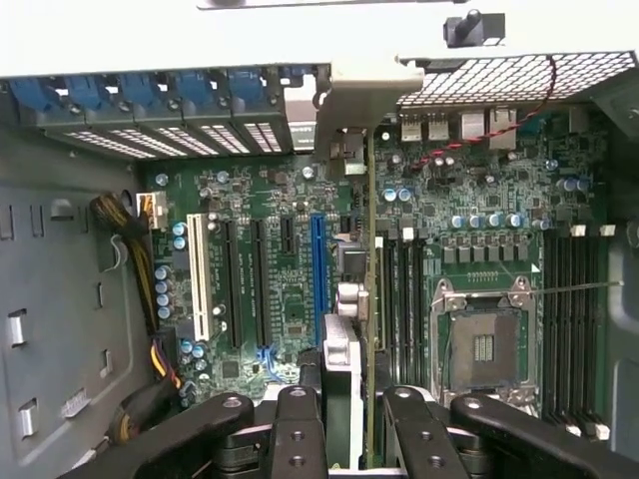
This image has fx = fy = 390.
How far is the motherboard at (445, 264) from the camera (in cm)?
27.4
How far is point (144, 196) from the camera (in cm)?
24.8
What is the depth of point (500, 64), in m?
0.17
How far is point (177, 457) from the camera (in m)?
0.08
